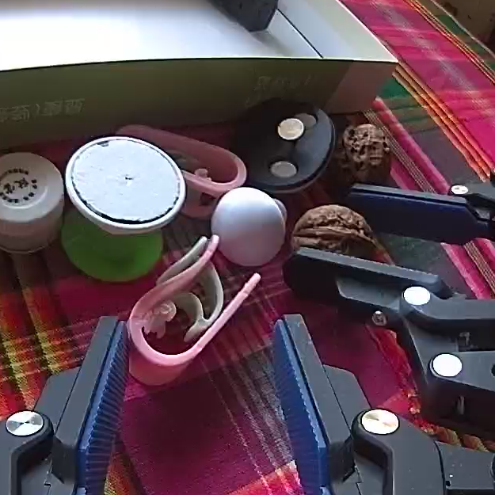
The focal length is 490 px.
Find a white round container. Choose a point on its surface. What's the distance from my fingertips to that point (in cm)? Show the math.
Where the fingertips would meet: pixel (198, 332), depth ≈ 13.1 cm
White round container: pixel (19, 199), depth ≈ 13.4 cm
Forward = object depth - fingertip depth = 13.4 - 13.1 = 0.3 cm
Right of the fingertips ≈ -5.2 cm
Down from the fingertips ≈ -3.6 cm
Distance = √(forward² + right² + down²) = √(0.3² + (-5.2)² + (-3.6)²) = 6.3 cm
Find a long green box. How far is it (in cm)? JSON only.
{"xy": [72, 108], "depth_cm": 16.1}
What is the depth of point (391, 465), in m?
0.065
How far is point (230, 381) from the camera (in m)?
0.139
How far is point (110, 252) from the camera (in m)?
0.146
